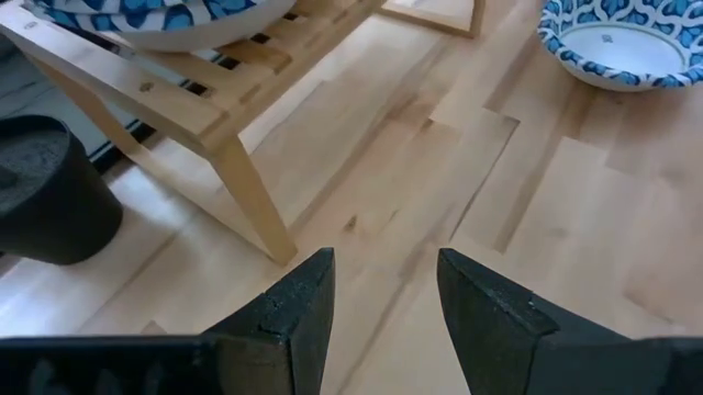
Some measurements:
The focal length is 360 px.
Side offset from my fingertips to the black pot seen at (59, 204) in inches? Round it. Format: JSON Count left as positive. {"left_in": 10}
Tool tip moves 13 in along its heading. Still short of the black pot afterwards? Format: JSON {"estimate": false}
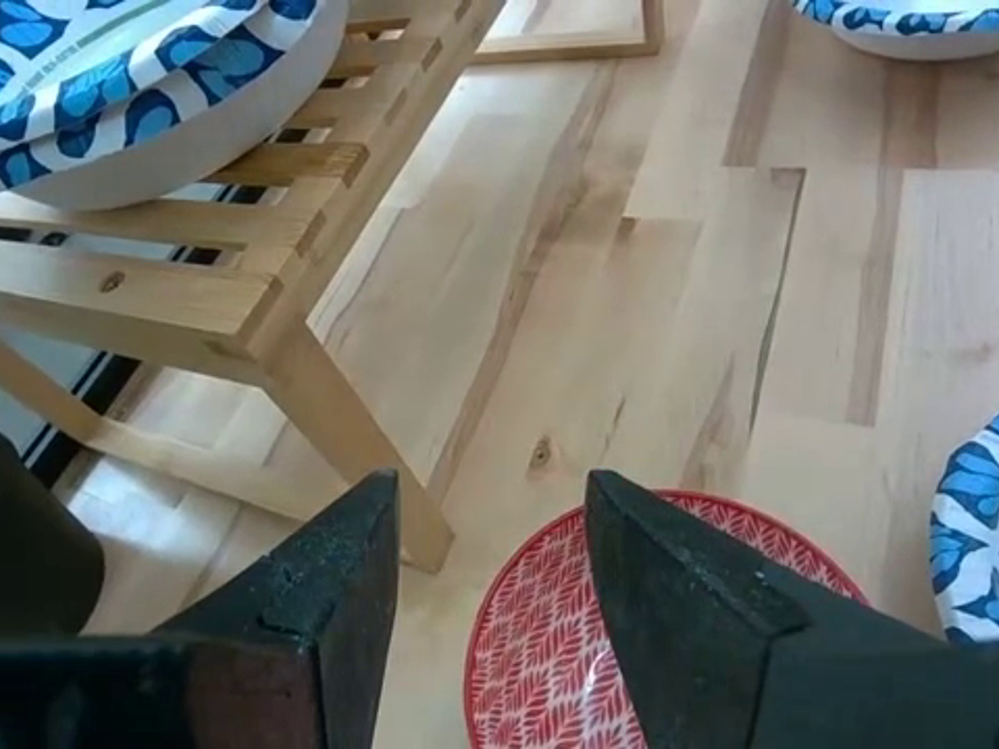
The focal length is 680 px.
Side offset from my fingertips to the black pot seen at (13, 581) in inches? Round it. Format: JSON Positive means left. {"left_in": 8}
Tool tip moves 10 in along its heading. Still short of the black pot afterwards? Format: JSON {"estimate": false}
